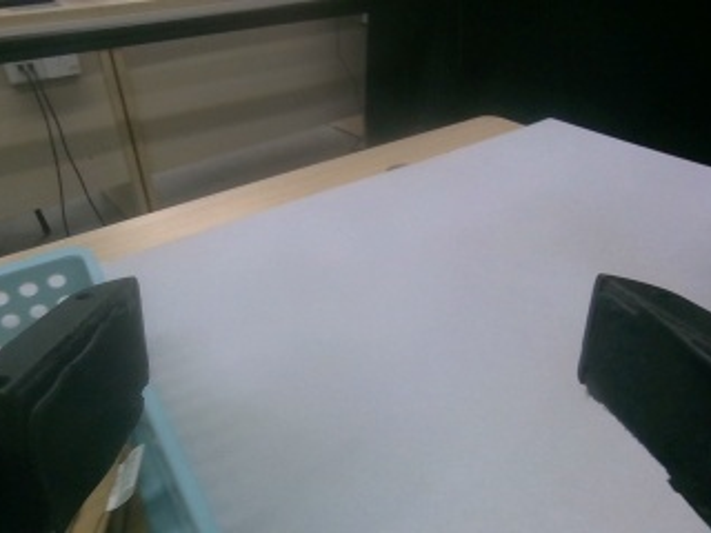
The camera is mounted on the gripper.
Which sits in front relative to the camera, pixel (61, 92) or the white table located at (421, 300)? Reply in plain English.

The white table located at (421, 300) sits closer.

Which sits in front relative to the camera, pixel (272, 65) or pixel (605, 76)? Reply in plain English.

Pixel (605, 76) sits closer.

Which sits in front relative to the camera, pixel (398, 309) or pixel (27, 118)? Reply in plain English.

Pixel (398, 309) sits closer.

